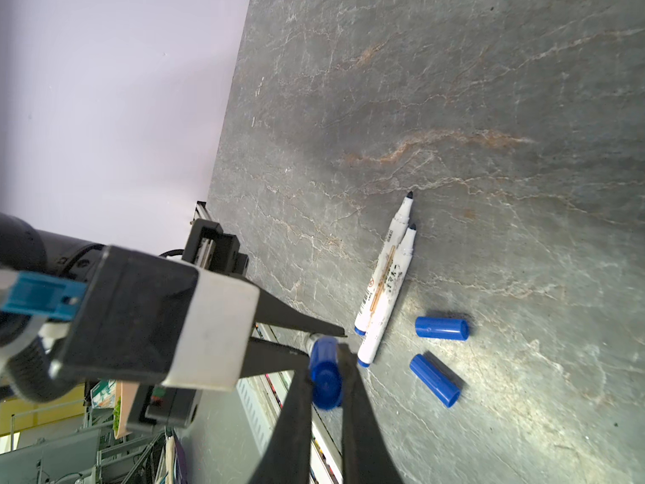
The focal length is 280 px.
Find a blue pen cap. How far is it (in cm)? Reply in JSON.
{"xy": [325, 375], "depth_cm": 8.6}
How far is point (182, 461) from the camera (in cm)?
60.5
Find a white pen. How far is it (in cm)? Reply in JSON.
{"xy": [399, 224], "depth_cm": 23.1}
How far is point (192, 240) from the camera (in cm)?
15.9
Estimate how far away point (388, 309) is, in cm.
23.5
